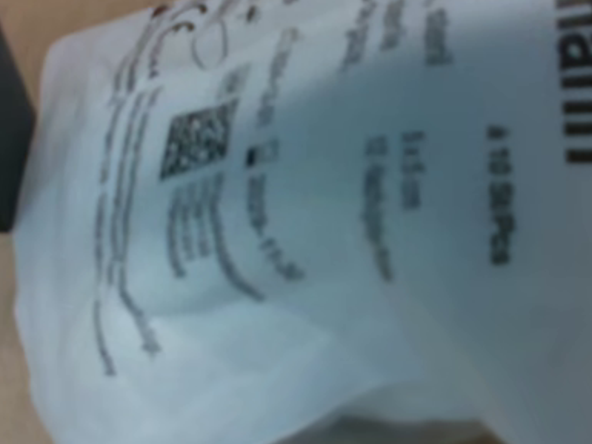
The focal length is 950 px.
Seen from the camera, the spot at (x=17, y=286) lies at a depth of 0.14 meters.
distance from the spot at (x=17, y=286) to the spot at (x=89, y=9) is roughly 0.05 meters
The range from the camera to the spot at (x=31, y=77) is 0.15 meters.
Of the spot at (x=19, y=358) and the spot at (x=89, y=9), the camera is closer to the spot at (x=19, y=358).
